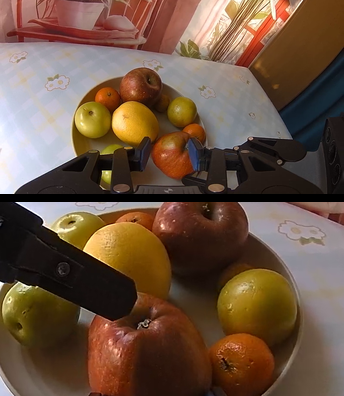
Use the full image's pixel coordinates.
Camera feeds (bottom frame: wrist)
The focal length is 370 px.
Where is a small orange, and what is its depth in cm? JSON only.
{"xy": [241, 365], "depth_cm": 17.8}
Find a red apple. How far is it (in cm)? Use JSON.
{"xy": [148, 362], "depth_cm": 12.8}
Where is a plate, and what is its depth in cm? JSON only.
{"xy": [45, 377], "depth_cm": 21.2}
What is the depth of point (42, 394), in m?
0.198
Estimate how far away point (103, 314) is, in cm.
13.3
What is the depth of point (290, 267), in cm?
27.9
